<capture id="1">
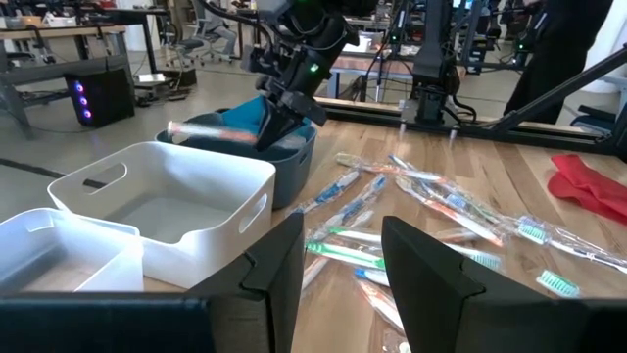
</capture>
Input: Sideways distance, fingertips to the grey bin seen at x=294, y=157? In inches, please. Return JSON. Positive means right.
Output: {"right_in": -1.5}
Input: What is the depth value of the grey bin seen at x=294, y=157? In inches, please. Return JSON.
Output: {"value_in": 15.7}
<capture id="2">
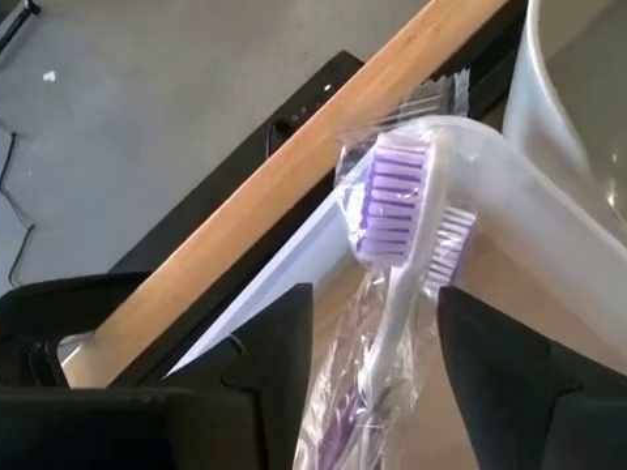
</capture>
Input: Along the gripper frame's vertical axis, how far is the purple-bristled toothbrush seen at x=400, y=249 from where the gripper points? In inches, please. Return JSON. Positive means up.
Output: {"up_in": 0.9}
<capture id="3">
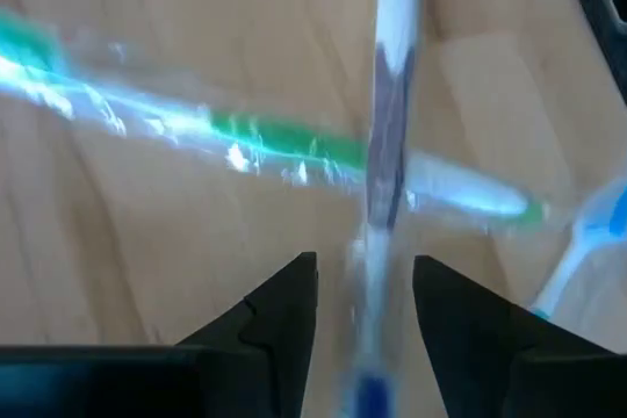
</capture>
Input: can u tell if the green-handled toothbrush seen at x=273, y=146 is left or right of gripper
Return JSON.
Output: {"value": "left"}
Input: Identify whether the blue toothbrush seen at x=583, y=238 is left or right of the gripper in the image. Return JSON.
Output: {"value": "right"}
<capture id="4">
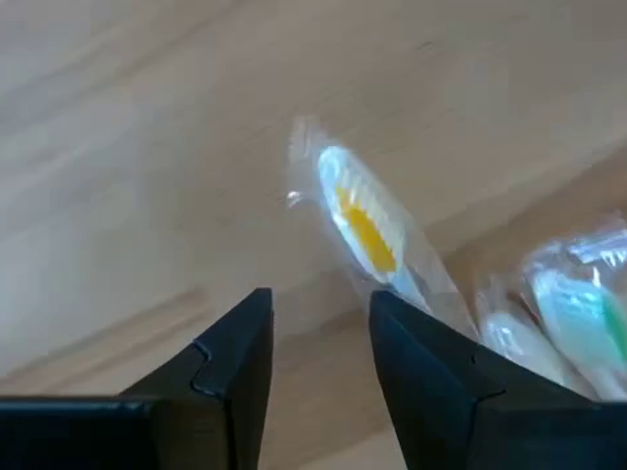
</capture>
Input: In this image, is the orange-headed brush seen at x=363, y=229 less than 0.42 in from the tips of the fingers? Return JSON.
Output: {"value": false}
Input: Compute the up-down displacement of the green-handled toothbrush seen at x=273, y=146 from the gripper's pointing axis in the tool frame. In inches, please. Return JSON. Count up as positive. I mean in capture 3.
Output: {"up_in": 1.4}
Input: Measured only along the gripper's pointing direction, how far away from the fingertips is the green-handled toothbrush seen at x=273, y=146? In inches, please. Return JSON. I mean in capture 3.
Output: {"value_in": 0.8}
